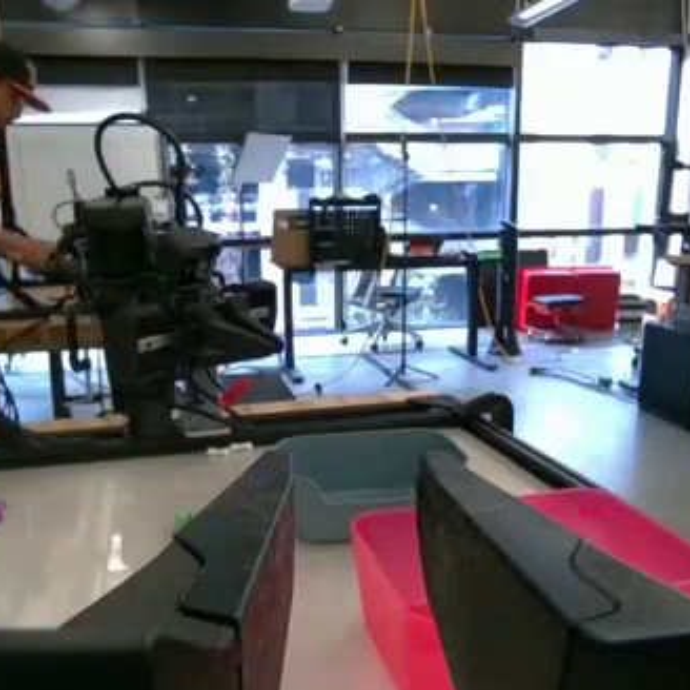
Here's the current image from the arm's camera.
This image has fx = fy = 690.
Seen from the wrist camera, the pink bin at (592, 514) is offset from the fingertips by 18 cm right.
The approach depth from the fingertips to the pink bin at (592, 514) is about 31 cm.
